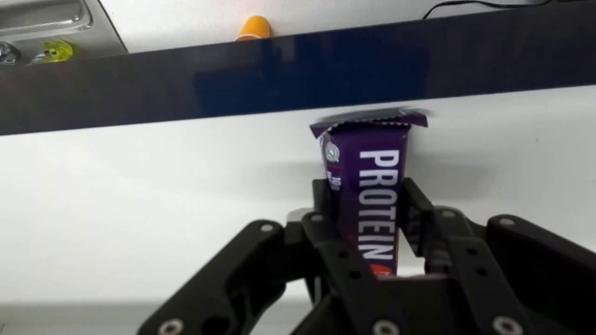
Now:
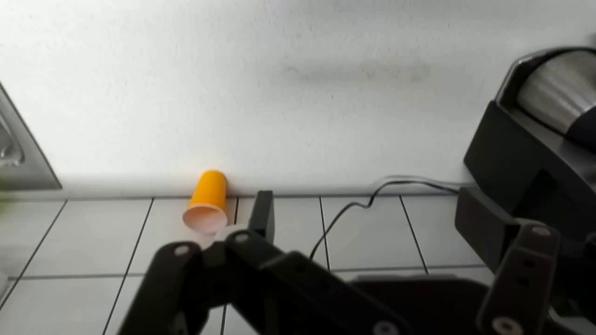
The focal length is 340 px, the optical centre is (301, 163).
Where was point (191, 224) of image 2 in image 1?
hidden
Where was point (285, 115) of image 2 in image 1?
out of view
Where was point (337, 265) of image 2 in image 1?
hidden
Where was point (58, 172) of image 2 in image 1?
[122, 33]
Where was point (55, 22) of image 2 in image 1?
out of view
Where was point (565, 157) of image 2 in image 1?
out of view
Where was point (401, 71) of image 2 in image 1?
out of view
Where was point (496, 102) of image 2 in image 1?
out of view
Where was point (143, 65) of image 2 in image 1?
out of view
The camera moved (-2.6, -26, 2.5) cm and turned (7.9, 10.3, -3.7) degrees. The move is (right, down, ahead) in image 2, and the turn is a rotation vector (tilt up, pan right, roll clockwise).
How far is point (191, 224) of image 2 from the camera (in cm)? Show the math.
Same point in image 1: hidden, so can't triangulate
Depth by eye ≈ 71.7 cm
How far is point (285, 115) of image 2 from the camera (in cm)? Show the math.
Same point in image 1: out of view, so can't triangulate
Depth by eye ≈ 68.6 cm
